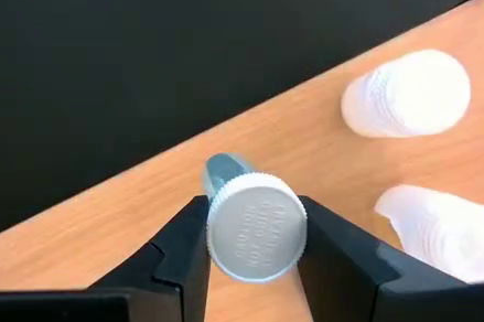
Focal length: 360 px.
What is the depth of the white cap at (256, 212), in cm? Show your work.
Actual size ≈ 2.8 cm
Edge pixels: (256, 173), (256, 282)
Size in the image = 282 - 173 = 109 px
Distance from the camera = focal length × actual size / size in the image = 360 × 2.8 / 109 = 9.2 cm
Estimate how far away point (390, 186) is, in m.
0.192
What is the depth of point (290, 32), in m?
0.235
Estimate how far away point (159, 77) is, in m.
0.240
